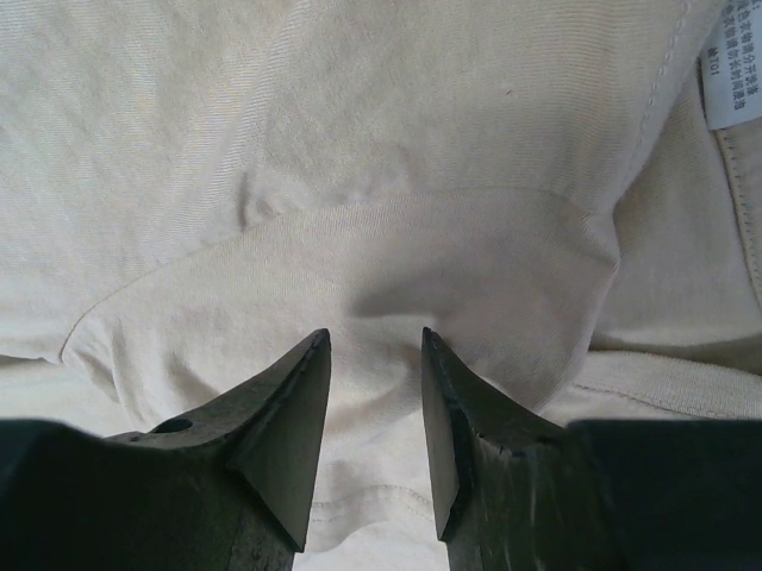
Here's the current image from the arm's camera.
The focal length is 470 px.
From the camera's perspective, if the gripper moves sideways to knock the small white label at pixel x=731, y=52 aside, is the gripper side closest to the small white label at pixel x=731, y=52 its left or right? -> right
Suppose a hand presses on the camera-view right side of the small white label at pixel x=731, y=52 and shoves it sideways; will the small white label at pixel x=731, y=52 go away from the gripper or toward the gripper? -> toward the gripper
